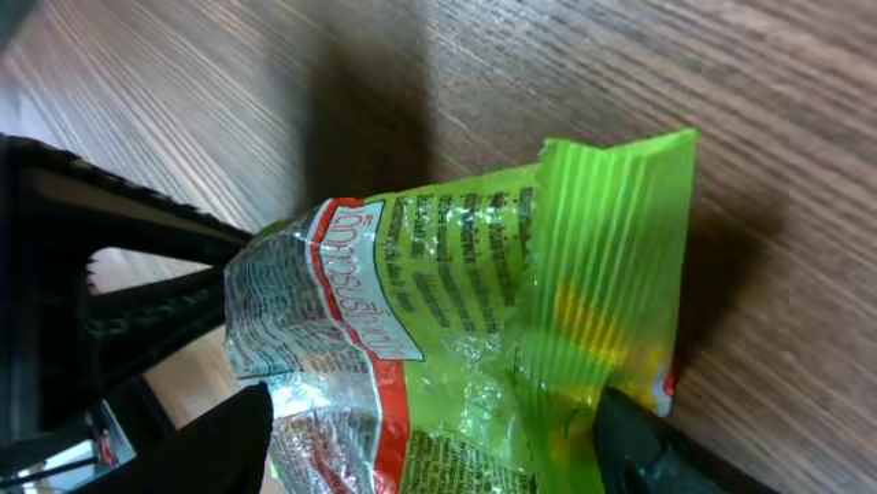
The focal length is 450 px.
* **lateral correction for the green packet @ 510,324:** right
* **the green packet @ 510,324 above/below tool axis (wrist cam):** up by 2.4 centimetres
* **the green packet @ 510,324 distance from viewpoint:** 8.2 centimetres
